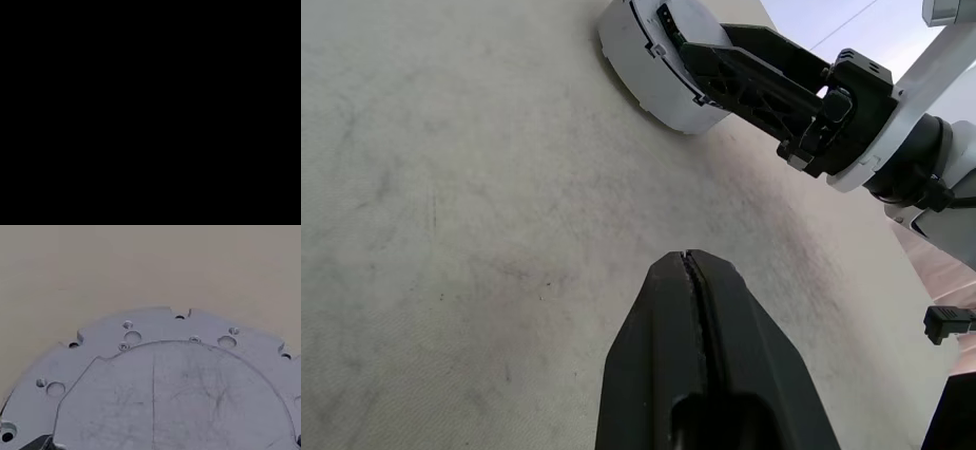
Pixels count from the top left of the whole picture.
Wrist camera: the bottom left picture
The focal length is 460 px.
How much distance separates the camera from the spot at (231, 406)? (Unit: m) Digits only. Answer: 0.104
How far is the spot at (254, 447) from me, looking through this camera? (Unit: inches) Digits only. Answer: 3.9
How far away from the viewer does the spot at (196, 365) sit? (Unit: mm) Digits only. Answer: 110
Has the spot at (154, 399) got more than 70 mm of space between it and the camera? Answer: yes
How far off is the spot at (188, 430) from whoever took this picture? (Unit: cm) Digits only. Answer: 9.9
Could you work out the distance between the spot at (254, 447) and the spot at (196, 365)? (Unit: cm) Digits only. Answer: 2.3
